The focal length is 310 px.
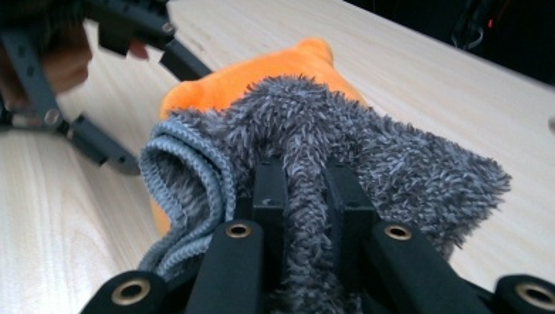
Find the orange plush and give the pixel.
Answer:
(253, 74)

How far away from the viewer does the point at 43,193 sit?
0.704ft

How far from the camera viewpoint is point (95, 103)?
29.9 centimetres

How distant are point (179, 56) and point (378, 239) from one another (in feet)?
0.535

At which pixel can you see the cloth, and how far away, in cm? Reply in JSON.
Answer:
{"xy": [395, 159], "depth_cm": 10.7}

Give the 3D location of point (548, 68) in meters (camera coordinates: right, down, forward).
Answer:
(1.270, -0.413, 1.477)

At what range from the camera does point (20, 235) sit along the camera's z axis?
0.623 ft

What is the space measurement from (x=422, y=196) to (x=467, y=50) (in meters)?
1.932

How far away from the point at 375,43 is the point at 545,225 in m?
0.325

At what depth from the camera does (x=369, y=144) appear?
0.113m

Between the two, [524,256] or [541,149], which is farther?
[541,149]

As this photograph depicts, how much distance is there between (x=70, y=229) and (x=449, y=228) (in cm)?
21.5

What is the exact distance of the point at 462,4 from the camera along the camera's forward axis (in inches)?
54.85

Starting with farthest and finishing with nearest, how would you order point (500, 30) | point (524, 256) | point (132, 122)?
point (500, 30) > point (132, 122) > point (524, 256)

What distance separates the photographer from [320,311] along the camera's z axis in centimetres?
7.6

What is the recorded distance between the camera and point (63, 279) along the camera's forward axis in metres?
0.173

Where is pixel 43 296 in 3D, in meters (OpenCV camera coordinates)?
(-0.130, 0.077, 0.165)

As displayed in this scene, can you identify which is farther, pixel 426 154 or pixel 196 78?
pixel 196 78

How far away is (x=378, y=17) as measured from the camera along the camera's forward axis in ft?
1.823
